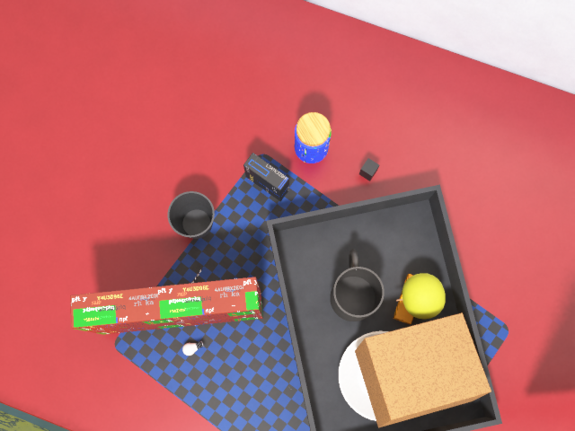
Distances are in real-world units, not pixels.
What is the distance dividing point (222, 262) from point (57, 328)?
0.306 m

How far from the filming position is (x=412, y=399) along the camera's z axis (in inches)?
44.83

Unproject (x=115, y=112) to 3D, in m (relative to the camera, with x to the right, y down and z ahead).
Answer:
(-0.316, -0.189, 1.381)

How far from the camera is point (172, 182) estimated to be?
1.354 m

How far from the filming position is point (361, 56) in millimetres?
1402

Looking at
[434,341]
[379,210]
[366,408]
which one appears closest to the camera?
[434,341]

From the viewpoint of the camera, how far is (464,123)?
4.512 feet

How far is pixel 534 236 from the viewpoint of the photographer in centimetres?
133.3

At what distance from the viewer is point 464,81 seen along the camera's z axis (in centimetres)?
139.2

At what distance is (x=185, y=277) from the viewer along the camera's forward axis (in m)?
1.319

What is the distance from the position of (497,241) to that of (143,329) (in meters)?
0.634

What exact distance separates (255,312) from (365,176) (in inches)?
13.62

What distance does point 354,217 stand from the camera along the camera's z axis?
52.63 inches

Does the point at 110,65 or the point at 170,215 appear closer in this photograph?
the point at 170,215

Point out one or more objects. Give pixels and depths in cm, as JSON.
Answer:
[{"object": "box", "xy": [266, 177], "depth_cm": 126.7}, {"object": "cup", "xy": [191, 215], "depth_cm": 133.7}]

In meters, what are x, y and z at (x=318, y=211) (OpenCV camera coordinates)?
(0.052, -0.007, 1.266)

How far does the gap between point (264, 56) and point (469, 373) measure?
2.216ft

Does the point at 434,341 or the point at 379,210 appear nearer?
the point at 434,341
